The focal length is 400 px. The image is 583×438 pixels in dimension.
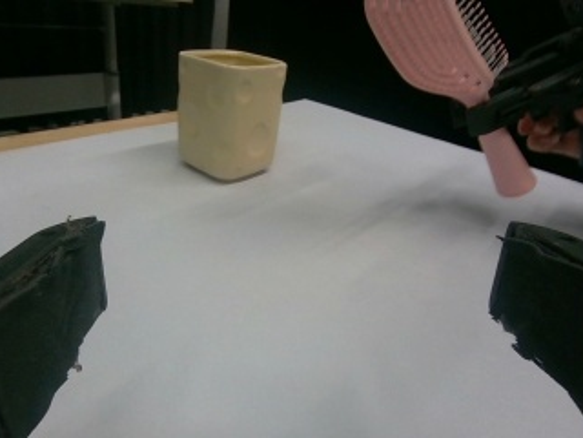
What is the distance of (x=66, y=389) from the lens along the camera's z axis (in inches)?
6.77

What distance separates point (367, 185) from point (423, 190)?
64mm

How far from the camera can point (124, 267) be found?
0.828 feet

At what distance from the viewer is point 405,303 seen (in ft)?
0.88

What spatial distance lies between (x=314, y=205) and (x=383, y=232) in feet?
0.22

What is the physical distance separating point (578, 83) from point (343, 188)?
204mm

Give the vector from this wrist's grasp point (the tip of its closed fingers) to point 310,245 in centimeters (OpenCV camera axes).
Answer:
(1.4, 1.3, 19.9)

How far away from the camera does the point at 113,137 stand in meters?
0.45

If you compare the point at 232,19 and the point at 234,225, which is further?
the point at 232,19

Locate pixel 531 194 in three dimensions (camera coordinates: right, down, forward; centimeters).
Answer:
(27.9, -2.9, 48.3)

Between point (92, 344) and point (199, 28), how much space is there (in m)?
2.52

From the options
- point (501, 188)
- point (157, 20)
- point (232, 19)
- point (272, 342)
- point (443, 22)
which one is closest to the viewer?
point (272, 342)

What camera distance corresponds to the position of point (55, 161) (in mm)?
369

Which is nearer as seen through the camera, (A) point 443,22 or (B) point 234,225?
(A) point 443,22

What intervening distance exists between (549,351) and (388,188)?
0.36 meters

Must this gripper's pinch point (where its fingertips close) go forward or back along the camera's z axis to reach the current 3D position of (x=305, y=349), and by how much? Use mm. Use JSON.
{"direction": "forward", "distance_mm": 106}

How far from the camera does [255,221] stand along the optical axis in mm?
331

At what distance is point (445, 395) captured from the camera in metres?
0.21

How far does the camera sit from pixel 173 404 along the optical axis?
17.7 centimetres

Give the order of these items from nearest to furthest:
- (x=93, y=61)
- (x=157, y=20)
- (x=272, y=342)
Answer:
(x=272, y=342) < (x=93, y=61) < (x=157, y=20)

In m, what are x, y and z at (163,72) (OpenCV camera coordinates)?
(-0.782, -0.891, 2.341)

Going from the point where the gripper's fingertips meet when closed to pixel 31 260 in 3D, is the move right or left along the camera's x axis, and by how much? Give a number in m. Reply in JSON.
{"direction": "left", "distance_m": 0.046}

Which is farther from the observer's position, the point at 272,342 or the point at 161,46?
the point at 161,46

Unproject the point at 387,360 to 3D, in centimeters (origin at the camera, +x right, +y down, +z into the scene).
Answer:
(5.2, 7.8, 22.3)

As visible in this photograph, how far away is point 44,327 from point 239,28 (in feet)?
5.19

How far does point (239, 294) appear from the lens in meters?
0.25

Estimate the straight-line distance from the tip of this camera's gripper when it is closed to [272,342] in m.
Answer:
0.12
